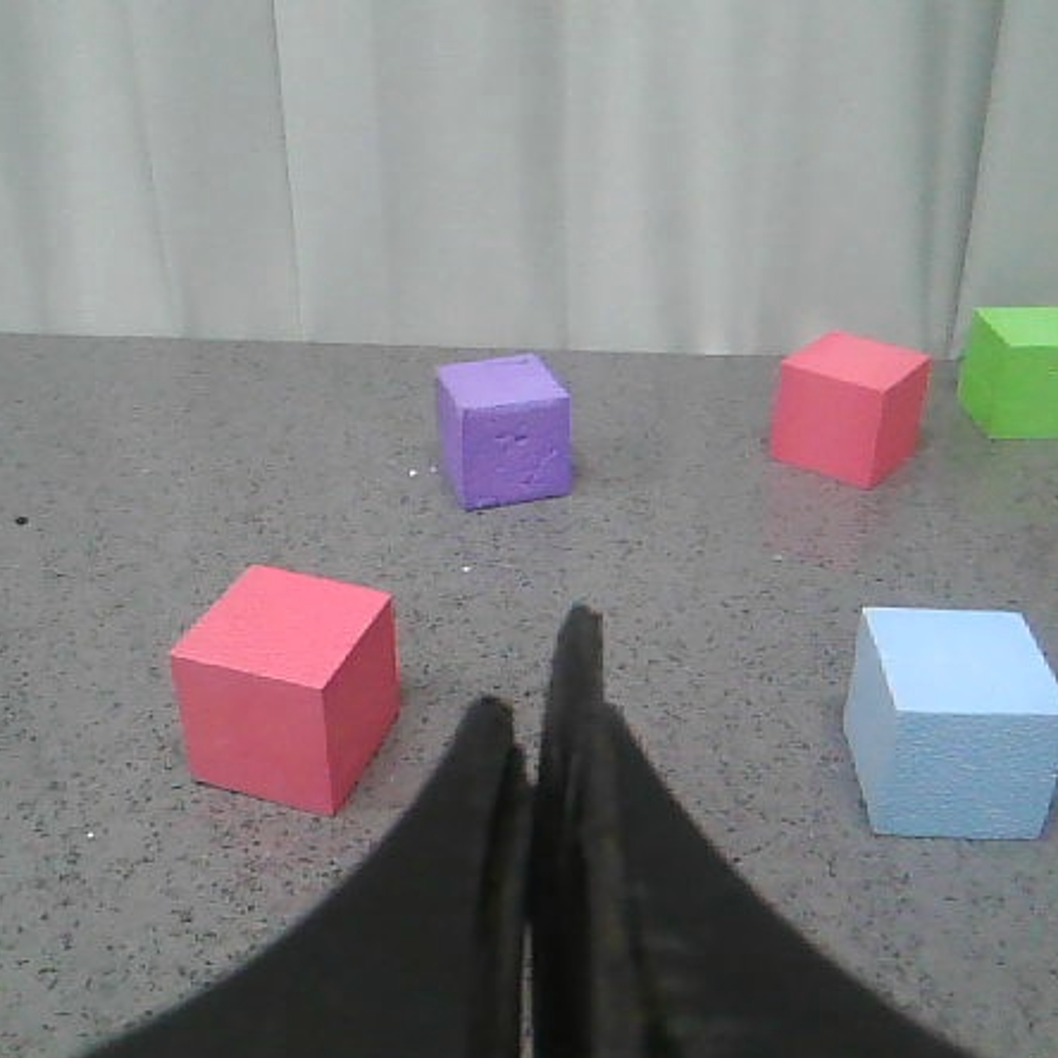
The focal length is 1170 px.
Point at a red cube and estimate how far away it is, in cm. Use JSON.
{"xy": [284, 673], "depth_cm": 40.2}
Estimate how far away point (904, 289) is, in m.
0.773
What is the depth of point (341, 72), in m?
0.717
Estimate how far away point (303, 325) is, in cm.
80.6
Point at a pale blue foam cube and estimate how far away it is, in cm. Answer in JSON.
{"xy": [959, 713], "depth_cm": 39.3}
